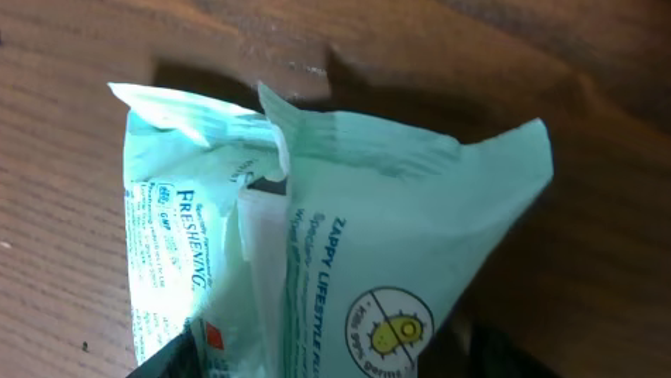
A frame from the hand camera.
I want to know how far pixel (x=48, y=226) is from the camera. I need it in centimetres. roughly 11.5 centimeters
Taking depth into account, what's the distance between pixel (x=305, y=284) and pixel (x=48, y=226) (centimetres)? roughly 7.9 centimeters
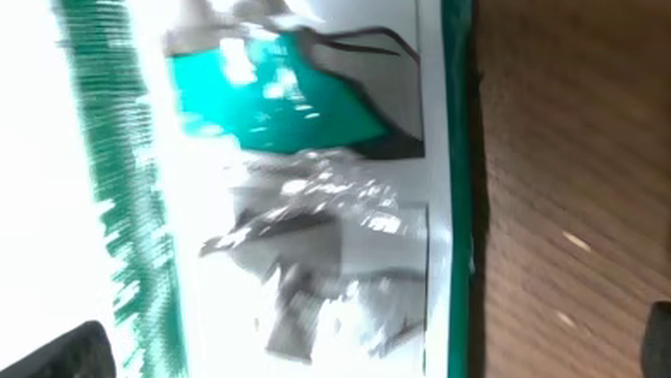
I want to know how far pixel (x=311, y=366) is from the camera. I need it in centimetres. roughly 12.9 centimeters
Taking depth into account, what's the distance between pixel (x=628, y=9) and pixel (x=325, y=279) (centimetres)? roughly 7.9 centimeters
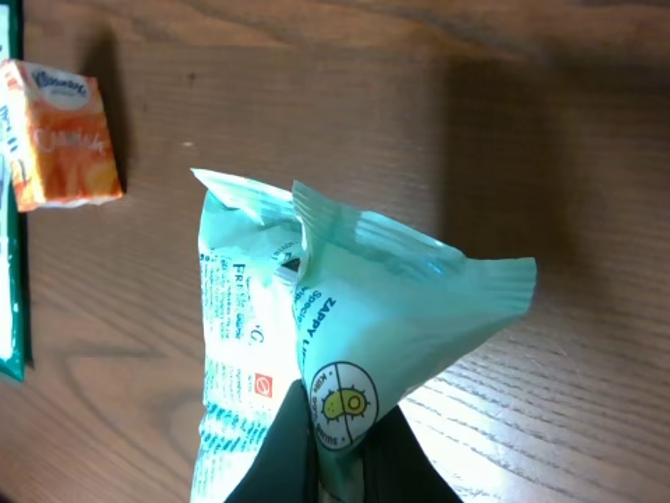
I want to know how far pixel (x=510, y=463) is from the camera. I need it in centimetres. roughly 19.5 centimeters
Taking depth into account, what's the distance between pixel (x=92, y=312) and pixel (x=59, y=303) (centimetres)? roughly 3.5 centimeters
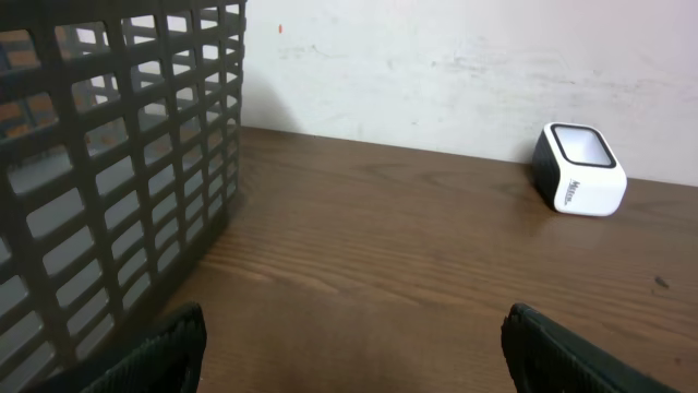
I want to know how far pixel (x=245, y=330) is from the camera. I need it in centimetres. roughly 28.0 centimeters
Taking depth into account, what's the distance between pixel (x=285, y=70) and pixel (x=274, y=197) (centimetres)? roughly 24.2 centimeters
